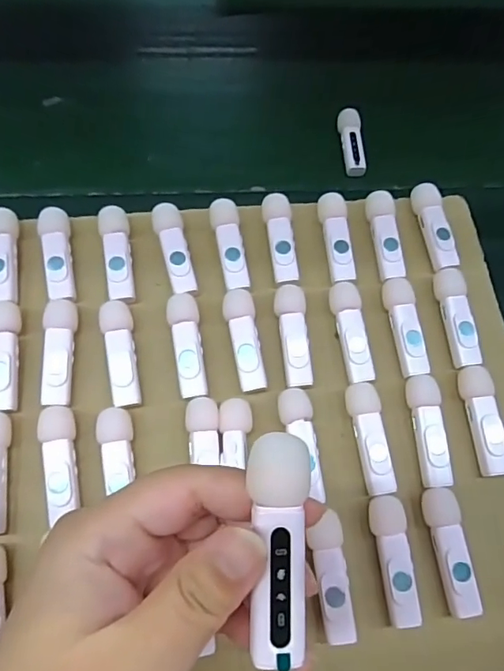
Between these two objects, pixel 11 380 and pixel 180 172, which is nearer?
pixel 11 380

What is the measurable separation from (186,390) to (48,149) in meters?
0.269

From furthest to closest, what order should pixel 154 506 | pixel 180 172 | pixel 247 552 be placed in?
pixel 180 172 > pixel 154 506 > pixel 247 552

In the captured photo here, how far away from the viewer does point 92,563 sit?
0.489ft

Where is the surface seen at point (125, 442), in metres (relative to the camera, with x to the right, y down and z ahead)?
(-0.070, 0.059, 0.279)

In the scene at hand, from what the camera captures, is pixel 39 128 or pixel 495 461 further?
pixel 39 128

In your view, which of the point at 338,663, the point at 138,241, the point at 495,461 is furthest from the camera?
the point at 138,241

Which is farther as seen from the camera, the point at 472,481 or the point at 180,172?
the point at 180,172

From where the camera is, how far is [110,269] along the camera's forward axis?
313 millimetres

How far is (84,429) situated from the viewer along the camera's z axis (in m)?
0.293

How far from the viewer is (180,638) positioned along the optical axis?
0.448 feet

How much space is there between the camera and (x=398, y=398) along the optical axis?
31.1cm

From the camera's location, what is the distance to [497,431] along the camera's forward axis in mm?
291

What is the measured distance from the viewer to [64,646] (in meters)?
0.138

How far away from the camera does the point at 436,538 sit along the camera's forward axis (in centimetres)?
27.6

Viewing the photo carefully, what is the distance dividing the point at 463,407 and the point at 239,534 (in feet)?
0.704

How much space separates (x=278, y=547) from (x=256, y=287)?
20.4 centimetres

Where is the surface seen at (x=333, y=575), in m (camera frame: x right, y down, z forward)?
(0.042, 0.125, 0.262)

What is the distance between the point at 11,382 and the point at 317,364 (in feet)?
0.595

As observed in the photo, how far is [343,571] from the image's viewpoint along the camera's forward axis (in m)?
0.263

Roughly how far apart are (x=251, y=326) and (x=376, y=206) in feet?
0.408

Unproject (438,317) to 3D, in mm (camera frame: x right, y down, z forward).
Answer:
(122, -12, 330)

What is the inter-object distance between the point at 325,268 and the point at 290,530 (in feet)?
0.711
